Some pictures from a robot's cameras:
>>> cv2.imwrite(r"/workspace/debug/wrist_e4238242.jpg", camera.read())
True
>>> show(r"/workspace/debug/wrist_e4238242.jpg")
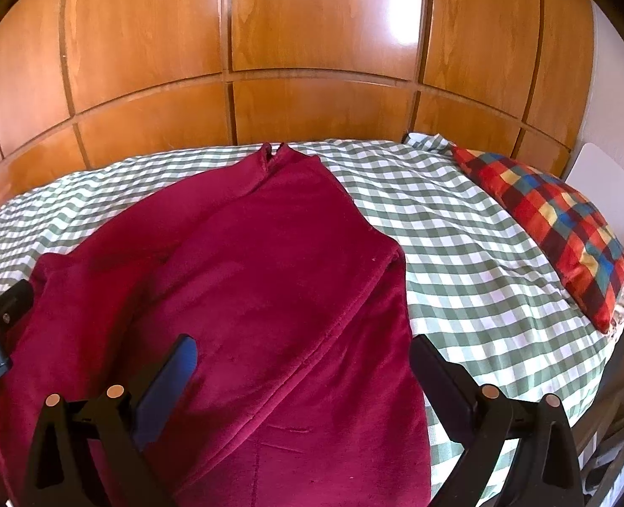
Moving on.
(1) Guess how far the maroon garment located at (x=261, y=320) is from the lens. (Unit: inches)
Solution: 7.0
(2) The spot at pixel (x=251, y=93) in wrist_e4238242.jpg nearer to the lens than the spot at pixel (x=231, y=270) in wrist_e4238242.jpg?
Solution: no
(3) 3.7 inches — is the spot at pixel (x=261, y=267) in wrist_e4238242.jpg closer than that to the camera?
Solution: no
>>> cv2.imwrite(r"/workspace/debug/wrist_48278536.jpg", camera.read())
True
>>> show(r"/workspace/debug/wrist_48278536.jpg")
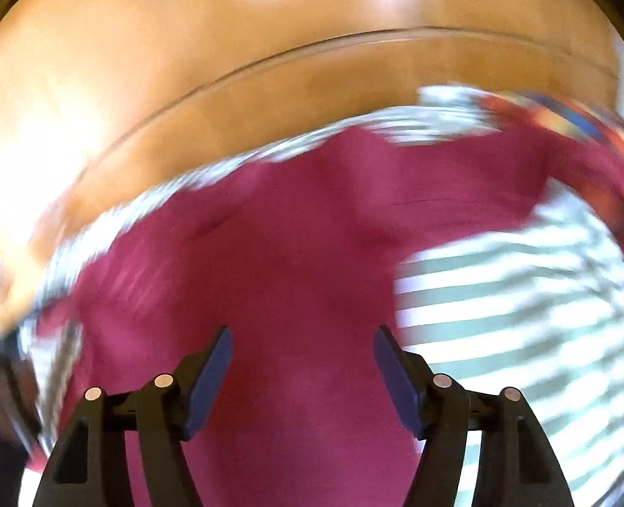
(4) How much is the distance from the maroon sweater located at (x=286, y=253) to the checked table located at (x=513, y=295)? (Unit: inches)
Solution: 7.4
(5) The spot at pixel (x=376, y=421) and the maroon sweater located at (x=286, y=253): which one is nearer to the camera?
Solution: spot at pixel (x=376, y=421)
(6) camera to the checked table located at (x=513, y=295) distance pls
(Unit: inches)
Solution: 5.7
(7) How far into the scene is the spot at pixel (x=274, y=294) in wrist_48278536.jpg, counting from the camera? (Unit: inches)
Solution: 7.9
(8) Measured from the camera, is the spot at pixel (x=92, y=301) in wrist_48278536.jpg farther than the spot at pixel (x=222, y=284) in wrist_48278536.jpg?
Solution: yes
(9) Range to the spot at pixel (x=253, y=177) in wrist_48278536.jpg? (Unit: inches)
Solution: 12.1
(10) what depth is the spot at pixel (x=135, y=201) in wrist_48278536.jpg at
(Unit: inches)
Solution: 20.5
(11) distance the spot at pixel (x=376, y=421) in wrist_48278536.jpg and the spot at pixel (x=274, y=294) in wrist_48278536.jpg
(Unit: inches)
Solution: 4.7
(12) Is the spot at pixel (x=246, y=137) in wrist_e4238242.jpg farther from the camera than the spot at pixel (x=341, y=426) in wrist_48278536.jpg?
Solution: yes
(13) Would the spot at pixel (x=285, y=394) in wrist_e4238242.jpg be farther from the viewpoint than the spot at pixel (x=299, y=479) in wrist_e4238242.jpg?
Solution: yes
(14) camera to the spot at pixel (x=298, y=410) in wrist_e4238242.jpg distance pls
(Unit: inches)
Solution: 5.4
